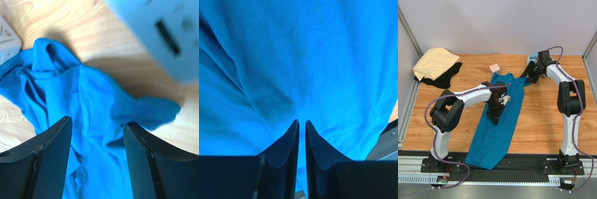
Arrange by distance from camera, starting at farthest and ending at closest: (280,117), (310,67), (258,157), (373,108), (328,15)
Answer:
(373,108) → (280,117) → (310,67) → (328,15) → (258,157)

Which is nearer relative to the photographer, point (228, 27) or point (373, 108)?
point (228, 27)

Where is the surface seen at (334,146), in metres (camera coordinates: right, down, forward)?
(0.048, 0.062, 0.237)

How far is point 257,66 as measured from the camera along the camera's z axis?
0.114 metres

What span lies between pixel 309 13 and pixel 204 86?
0.253 feet

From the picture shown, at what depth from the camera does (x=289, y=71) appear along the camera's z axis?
0.125 m

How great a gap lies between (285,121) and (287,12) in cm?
9.3

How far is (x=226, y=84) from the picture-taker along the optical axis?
116 millimetres

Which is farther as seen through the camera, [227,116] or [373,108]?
[373,108]

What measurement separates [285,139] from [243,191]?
0.071 m

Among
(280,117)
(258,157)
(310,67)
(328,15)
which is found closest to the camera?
(258,157)

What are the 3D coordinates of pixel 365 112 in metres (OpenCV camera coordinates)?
(0.072, 0.014, 0.192)

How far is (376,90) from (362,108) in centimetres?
2.6

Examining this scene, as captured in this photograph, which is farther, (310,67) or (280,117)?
(280,117)

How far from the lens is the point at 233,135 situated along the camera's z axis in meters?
0.157

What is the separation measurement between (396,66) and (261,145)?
146mm

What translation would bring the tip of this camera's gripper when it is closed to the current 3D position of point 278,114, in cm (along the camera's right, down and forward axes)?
(-2.0, -0.8, 0.2)

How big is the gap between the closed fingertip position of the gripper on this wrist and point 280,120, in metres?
0.021

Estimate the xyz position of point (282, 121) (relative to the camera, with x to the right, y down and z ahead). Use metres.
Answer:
(-0.014, 0.020, 0.160)

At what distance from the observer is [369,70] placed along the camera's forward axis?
14.4 cm

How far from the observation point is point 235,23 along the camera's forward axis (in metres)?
0.091

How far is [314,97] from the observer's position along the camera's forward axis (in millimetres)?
152

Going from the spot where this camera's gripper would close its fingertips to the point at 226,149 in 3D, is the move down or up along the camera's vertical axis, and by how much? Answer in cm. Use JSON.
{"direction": "down", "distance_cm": 2.6}

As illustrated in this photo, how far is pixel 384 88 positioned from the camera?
17.0 centimetres

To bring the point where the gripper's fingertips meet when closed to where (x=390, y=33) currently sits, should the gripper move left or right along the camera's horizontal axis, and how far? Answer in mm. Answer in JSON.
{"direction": "right", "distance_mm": 61}

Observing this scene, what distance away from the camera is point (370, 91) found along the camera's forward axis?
166mm

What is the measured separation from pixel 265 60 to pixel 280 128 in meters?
0.073
